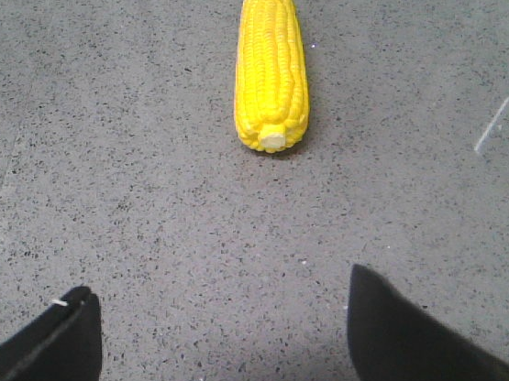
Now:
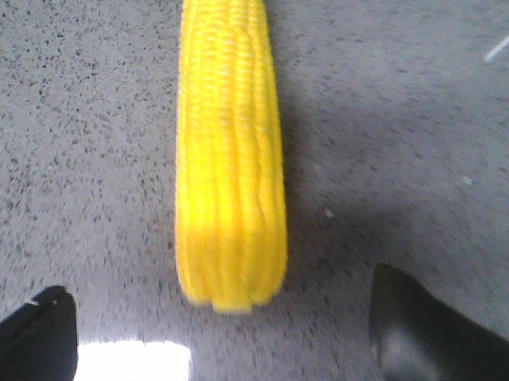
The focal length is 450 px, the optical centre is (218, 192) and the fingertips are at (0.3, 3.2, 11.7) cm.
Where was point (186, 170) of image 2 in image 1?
[243, 62]
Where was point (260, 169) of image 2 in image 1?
[291, 58]
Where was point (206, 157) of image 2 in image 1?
[257, 51]
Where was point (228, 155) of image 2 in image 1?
[271, 48]
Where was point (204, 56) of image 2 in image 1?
[256, 12]
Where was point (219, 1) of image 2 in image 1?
out of view
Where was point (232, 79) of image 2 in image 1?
[273, 18]
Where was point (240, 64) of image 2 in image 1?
[279, 13]
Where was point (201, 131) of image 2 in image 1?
[254, 42]
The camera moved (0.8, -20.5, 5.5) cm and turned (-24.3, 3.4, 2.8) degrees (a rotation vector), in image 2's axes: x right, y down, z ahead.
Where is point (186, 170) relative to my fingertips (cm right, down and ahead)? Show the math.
Same point in image 1: (243, 62)
Lens distortion: small
Corrected for the turn = (243, 62) rotated by (24.3, -3.4, -2.8) degrees = (205, -192)
Disparity in y = -192 − 170 = -362 px
Pixels from centre = -192 − 192 = -384 px
Depth = (focal length × move down − pixels from centre × move ahead) / disparity = (450 × (-20.5) − (-384) × 5.5) / (-362) = (-9225 − (-2112)) / (-362) = -7113 / (-362) = 19.6 cm
Right of the camera = (x − centre x) × depth / focal length = (186 − 218) × 19.6 / 450 = -1.4 cm
Down from the camera = (y − centre y) × depth / focal length = (170 − 192) × 19.6 / 450 = -1.0 cm
From the fingertips = (right, down, depth) − fingertips = (-1.4, -1.0, 19.6) − (0.3, 3.2, 11.7) = (-1.7, -4.2, 7.9) cm
Is that point where the fingertips would close? no
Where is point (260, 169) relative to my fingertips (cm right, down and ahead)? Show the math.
Same point in image 1: (291, 58)
Lens distortion: small
Corrected for the turn = (291, 58) rotated by (24.3, -3.4, -2.8) degrees = (265, -199)
Disparity in y = -199 − 169 = -368 px
Pixels from centre = -199 − 192 = -391 px
Depth = (focal length × move down − pixels from centre × move ahead) / disparity = (450 × (-20.5) − (-391) × 5.5) / (-368) = (-9225 − (-2150.5)) / (-368) = -7074.5 / (-368) = 19.2 cm
Right of the camera = (x − centre x) × depth / focal length = (260 − 218) × 19.2 / 450 = 1.8 cm
Down from the camera = (y − centre y) × depth / focal length = (169 − 192) × 19.2 / 450 = -1.0 cm
From the fingertips = (right, down, depth) − fingertips = (1.8, -1.0, 19.2) − (0.3, 3.2, 11.7) = (1.5, -4.2, 7.5) cm
Is that point where the fingertips would close? no
